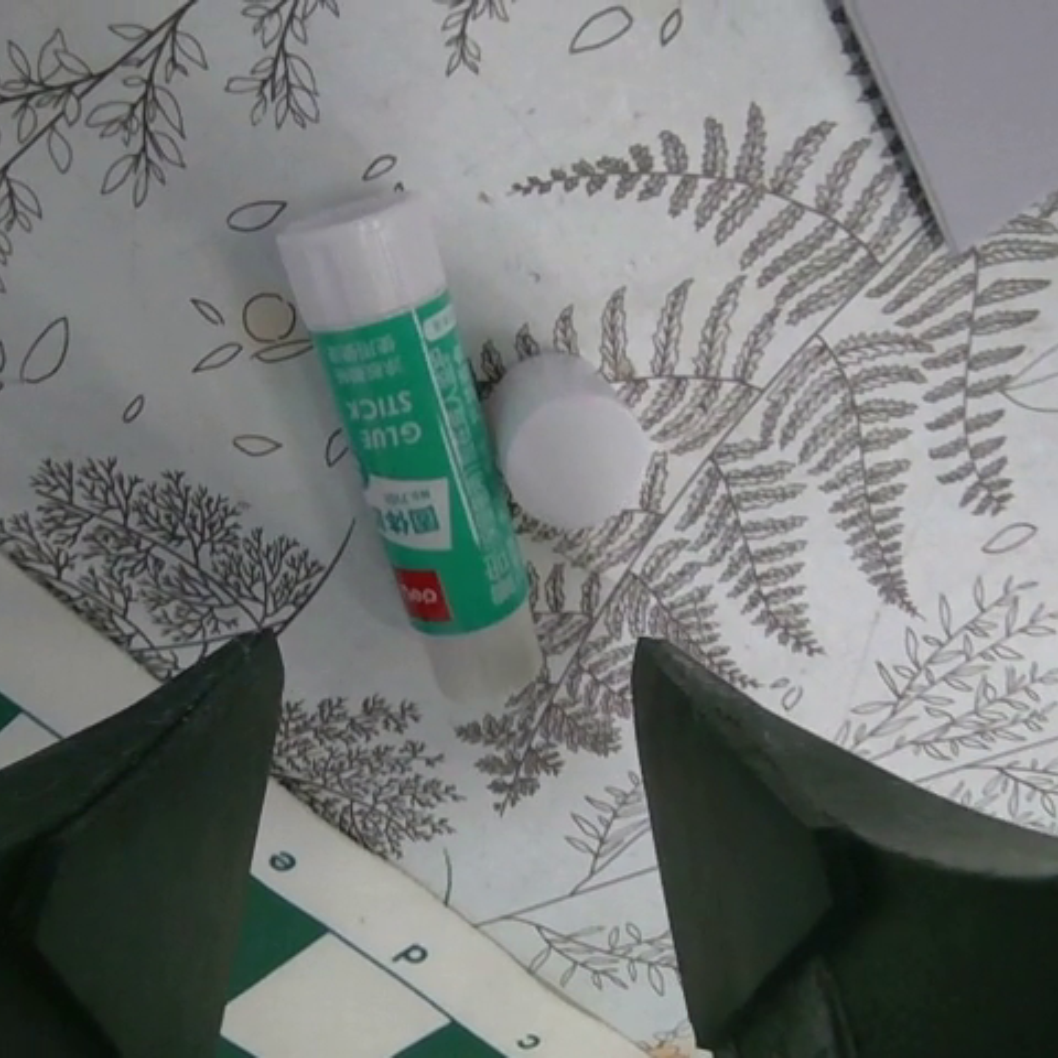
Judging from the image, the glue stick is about 7.5 cm long.
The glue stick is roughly 1.8 cm across.
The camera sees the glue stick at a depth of 11.4 cm.
